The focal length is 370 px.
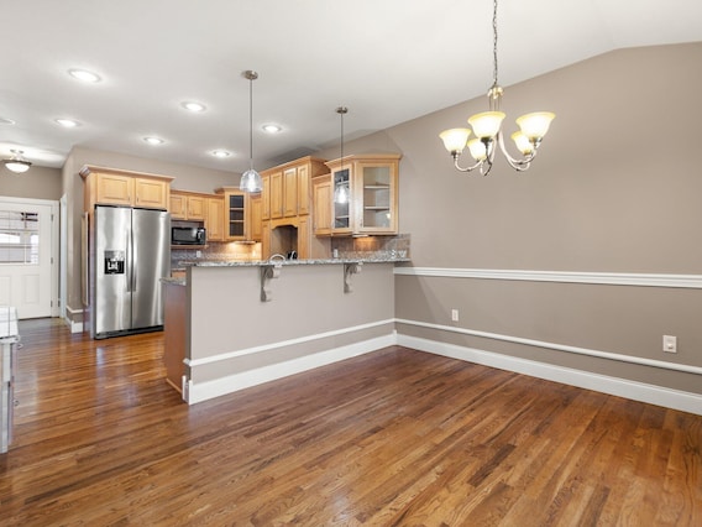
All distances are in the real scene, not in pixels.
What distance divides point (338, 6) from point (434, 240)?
8.28 feet

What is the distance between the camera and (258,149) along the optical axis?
575 cm

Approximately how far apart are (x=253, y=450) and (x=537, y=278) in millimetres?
2796

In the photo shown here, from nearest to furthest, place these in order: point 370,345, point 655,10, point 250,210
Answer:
point 655,10
point 370,345
point 250,210

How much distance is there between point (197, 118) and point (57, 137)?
2.28 m

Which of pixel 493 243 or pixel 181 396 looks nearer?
pixel 181 396

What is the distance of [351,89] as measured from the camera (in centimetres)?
368

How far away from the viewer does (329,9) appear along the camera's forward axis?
8.11 feet

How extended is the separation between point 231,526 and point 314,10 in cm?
298

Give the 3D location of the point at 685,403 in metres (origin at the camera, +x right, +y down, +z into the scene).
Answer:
(2.45, 1.03, 2.65)

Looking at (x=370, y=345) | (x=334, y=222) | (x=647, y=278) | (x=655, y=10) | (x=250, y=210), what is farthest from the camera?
(x=250, y=210)

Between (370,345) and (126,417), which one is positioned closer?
(126,417)

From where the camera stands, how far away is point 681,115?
105 inches

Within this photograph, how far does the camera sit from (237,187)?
22.7 feet

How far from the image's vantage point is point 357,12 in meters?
2.50

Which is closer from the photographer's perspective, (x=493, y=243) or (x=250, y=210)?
(x=493, y=243)

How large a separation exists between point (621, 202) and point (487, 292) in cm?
139

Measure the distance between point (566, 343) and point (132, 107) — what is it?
5.04 meters

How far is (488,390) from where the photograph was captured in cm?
310

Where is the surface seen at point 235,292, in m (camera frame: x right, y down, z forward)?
(-0.97, 0.25, 3.11)

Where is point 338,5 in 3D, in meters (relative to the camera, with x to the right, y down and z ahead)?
(-0.08, -1.71, 2.43)

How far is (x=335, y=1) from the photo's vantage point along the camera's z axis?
240 cm

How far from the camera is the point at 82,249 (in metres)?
5.66
